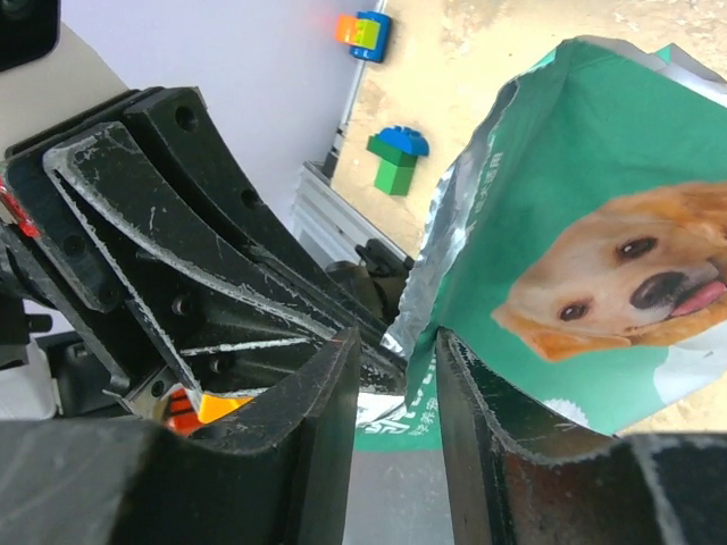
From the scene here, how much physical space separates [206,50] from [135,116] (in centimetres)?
51.5

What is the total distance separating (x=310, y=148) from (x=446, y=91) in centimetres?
26.5

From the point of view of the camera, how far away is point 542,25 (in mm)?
478

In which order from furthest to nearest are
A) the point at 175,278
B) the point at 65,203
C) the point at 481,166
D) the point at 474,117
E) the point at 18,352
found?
1. the point at 474,117
2. the point at 18,352
3. the point at 175,278
4. the point at 65,203
5. the point at 481,166

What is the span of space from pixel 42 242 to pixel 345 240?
1.928 feet

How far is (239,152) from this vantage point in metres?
0.707

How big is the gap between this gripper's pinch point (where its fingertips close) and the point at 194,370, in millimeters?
76

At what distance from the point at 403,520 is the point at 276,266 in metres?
0.645

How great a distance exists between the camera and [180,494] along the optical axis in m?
0.040

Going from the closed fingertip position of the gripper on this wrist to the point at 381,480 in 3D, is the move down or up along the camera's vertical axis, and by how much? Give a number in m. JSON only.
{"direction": "down", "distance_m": 0.279}

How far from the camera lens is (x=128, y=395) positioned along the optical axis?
0.177 meters

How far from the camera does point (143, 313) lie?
168 millimetres

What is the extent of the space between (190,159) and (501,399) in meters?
0.118

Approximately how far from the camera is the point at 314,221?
787mm

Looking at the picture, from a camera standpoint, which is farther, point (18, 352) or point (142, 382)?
point (18, 352)

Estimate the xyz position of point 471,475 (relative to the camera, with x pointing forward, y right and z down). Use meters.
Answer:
(0.075, 0.017, 0.032)

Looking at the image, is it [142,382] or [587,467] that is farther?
[142,382]

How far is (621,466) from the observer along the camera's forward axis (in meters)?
0.032

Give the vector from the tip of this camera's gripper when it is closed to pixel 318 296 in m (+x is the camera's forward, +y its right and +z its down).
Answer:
(0.013, -0.023, -0.020)

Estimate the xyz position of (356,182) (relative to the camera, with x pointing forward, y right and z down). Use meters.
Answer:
(0.718, -0.010, -0.130)

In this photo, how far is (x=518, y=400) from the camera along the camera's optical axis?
0.088 metres

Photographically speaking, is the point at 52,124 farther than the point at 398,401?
No

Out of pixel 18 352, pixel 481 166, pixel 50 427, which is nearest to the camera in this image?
pixel 50 427

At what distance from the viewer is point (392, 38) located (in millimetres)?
636

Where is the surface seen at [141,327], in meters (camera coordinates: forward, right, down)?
(0.183, -0.080, 0.020)

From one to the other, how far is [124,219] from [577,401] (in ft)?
0.718

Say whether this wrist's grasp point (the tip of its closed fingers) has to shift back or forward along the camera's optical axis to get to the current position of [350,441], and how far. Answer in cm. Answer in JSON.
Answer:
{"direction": "back", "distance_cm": 2.2}
